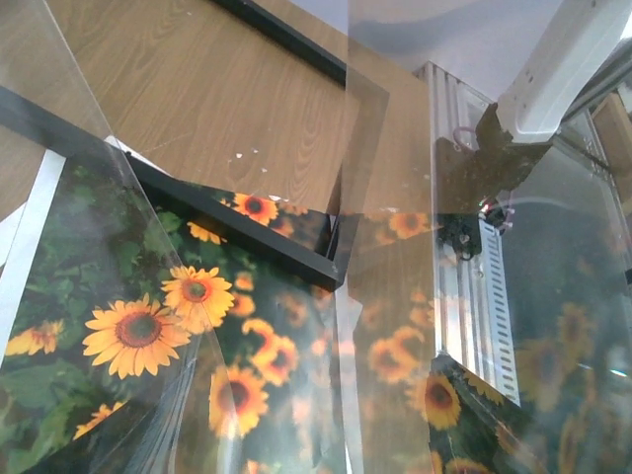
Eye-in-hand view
### Let me know the depth of the point at column 318, row 199. Give it in meters.
Around 0.45 meters.

### What is the depth value of the point at column 277, row 168 (meters)?
Around 0.45 meters.

### Pick the nearer of the point at column 286, row 283 and the point at column 233, row 16.
The point at column 286, row 283.

